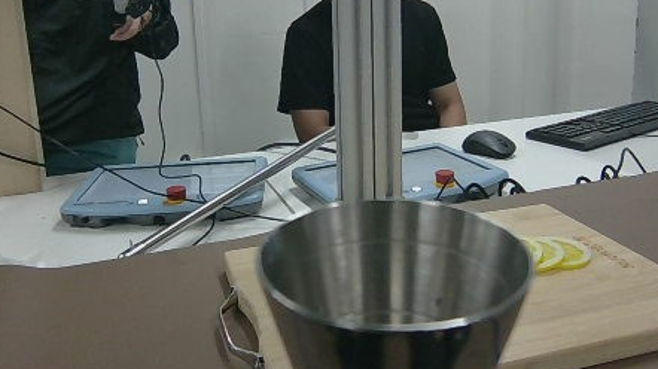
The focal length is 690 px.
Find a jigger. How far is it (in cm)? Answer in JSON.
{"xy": [396, 296], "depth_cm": 15.3}
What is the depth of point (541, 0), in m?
2.744
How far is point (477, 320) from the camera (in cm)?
10.5
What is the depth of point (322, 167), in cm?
117.1
